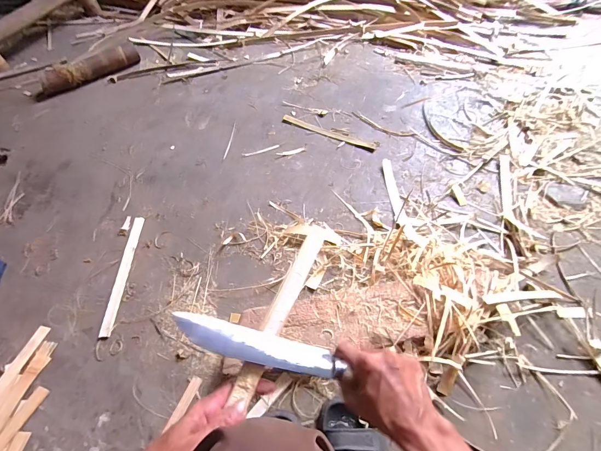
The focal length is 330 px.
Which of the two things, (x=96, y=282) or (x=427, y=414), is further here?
(x=96, y=282)

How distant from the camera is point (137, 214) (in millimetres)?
869

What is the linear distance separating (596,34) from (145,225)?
5.508ft

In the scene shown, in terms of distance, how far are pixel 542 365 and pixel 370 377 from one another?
47.2 centimetres

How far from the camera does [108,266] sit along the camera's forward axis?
0.787 m

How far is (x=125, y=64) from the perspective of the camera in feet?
4.012

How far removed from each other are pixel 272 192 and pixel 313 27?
2.714ft

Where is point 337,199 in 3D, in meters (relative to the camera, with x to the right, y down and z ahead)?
(0.099, -0.069, 0.871)

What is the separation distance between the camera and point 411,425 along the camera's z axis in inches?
13.35

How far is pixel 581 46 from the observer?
1.189m

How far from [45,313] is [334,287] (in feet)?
2.090

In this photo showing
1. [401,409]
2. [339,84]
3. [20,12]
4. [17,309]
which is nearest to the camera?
[401,409]

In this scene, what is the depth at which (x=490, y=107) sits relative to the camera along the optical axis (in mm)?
1037

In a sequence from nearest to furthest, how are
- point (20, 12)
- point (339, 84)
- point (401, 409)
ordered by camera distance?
point (401, 409)
point (339, 84)
point (20, 12)

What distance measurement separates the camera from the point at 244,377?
35.4 cm

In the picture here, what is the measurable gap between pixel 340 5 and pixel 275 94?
0.520m

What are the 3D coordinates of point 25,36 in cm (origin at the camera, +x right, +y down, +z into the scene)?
(-113.5, -78.0, 136.2)

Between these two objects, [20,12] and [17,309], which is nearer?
[17,309]

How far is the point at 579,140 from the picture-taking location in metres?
0.946

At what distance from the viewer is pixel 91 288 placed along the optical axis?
0.756m

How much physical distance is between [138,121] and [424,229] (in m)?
0.938

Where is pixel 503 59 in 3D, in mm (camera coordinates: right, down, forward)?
(726, -593, 1182)
